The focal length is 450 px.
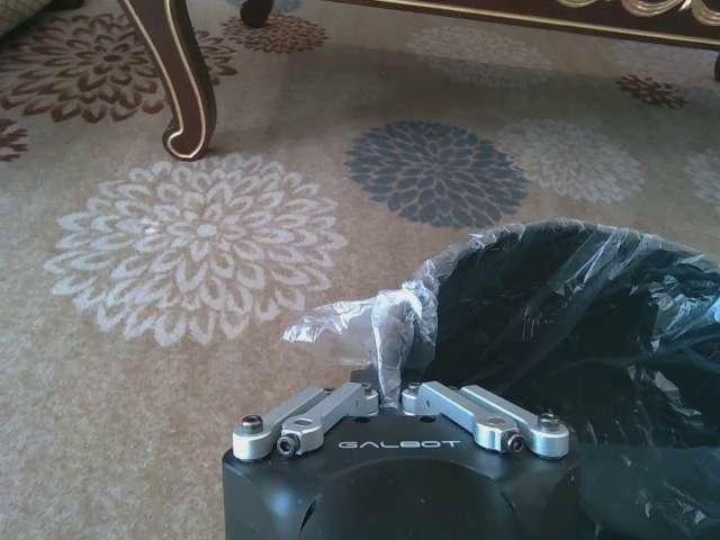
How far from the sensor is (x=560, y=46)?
1.50 metres

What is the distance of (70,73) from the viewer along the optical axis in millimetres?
1012

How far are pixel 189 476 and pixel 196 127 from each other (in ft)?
1.96

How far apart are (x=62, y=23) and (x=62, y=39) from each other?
0.11 m

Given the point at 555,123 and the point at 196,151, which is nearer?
the point at 196,151

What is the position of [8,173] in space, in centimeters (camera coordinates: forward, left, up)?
(76.5, 61.6, 17.9)

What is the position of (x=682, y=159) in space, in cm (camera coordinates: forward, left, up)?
(107.5, -78.4, 28.8)

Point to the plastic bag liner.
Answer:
[371,326]

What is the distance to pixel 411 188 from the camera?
34.22 inches

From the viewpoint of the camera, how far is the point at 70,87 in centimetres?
97.6

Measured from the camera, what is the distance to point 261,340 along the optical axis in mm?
604

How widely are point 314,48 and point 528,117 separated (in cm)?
62.3

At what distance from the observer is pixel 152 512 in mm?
452

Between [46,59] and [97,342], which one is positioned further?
[46,59]

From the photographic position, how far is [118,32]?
1.18 meters

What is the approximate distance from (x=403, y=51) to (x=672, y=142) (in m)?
0.77

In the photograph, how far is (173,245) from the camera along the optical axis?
0.70 m

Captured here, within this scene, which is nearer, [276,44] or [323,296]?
[323,296]
